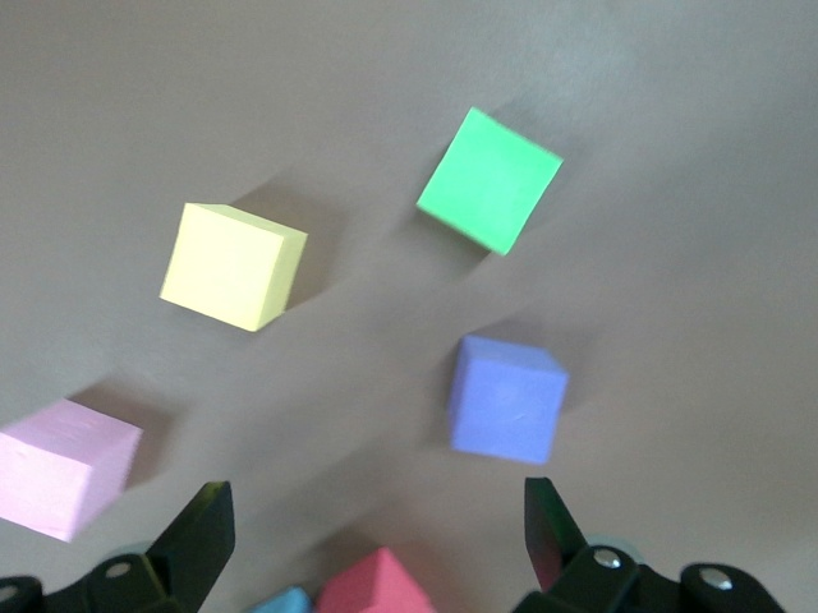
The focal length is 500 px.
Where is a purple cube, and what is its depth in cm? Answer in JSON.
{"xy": [508, 400], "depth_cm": 30.0}
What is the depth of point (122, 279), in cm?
35.6
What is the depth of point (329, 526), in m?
0.384
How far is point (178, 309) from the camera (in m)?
0.359
